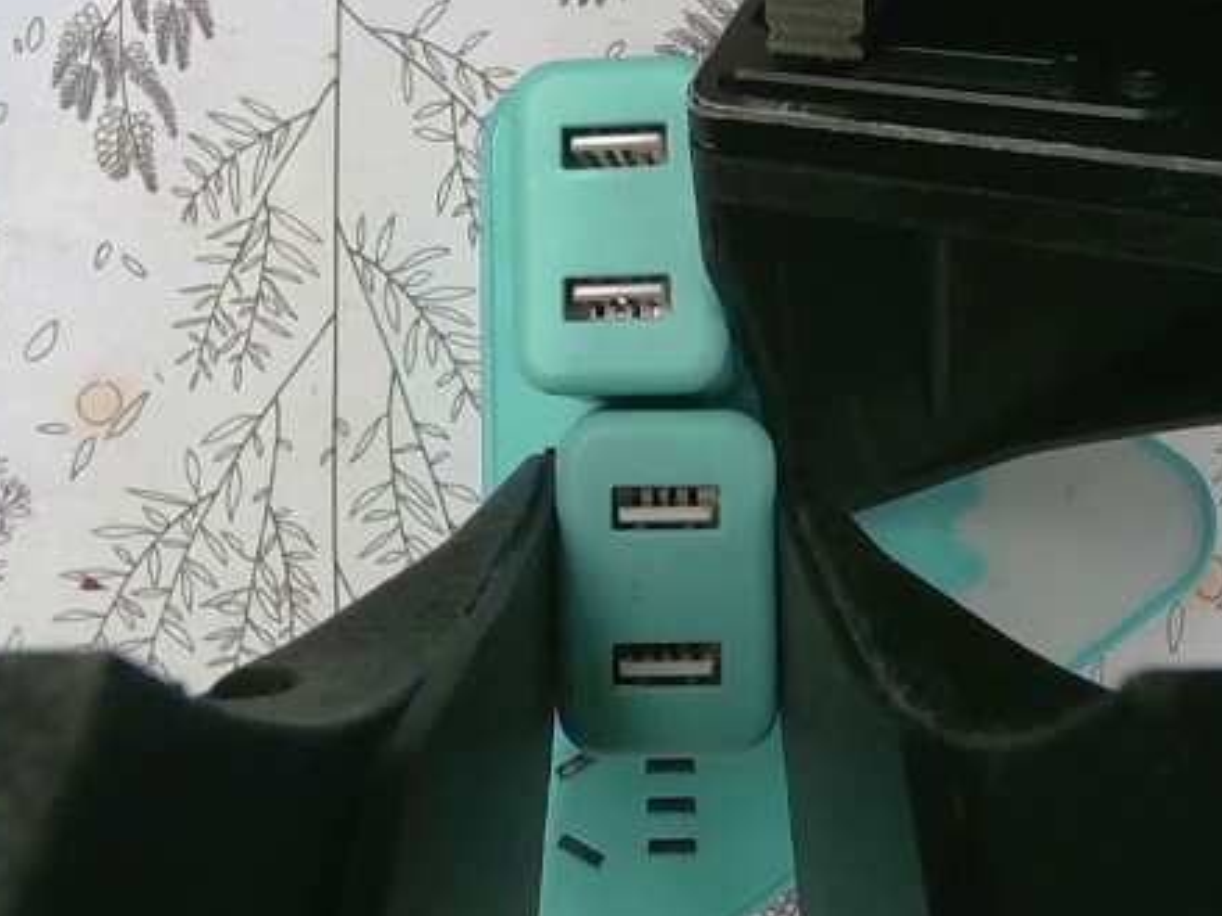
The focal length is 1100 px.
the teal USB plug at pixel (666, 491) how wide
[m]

Around 0.019 metres

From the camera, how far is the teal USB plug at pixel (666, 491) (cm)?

Around 12.8 centimetres

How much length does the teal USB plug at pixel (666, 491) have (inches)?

Around 1.6 inches

